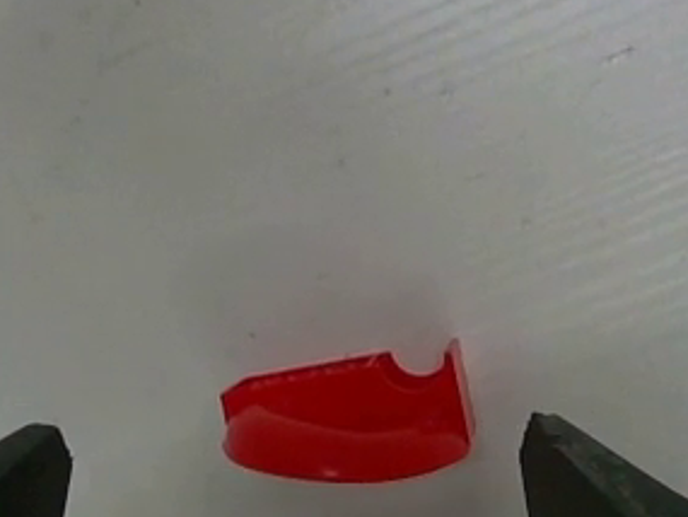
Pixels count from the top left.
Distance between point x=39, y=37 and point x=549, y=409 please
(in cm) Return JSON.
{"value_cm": 13.4}
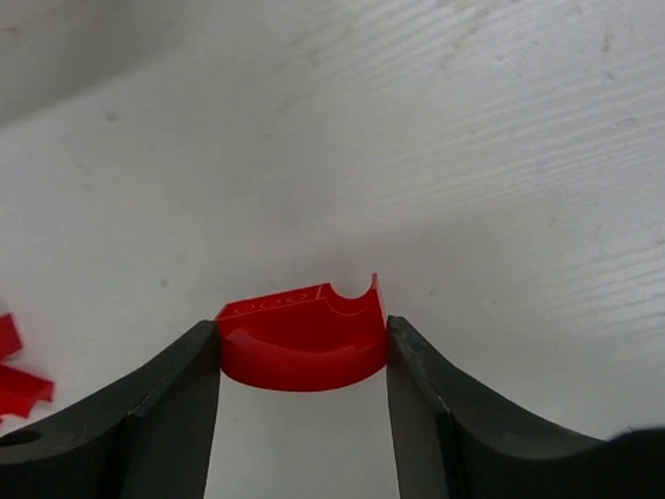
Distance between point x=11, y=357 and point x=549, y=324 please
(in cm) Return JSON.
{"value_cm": 21.3}
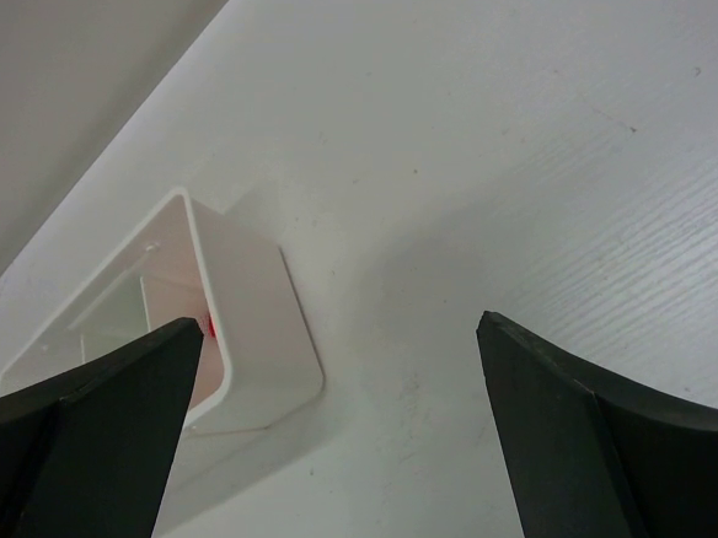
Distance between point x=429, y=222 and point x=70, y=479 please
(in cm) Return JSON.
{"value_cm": 24.5}
